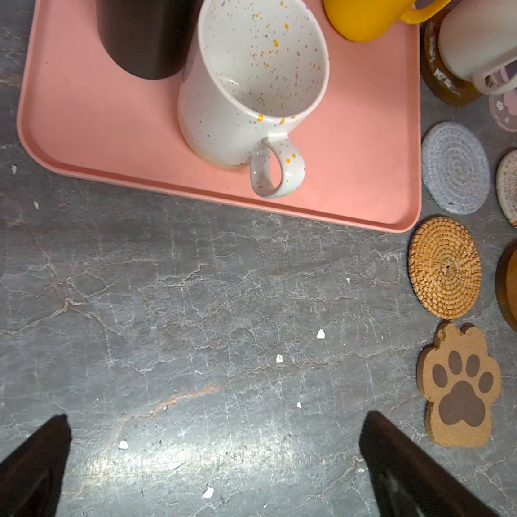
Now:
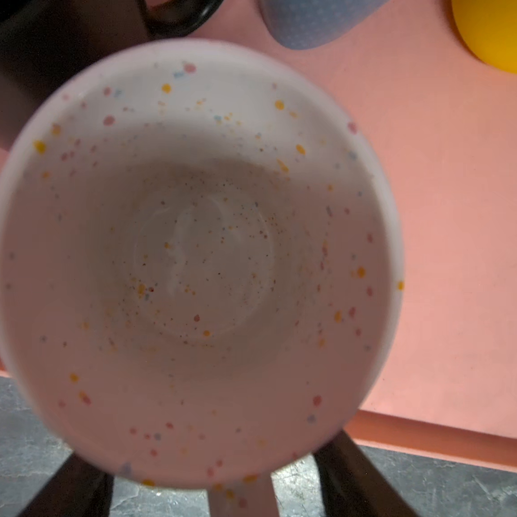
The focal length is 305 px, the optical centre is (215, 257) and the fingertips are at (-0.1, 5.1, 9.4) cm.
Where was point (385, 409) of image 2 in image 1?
[326, 209]
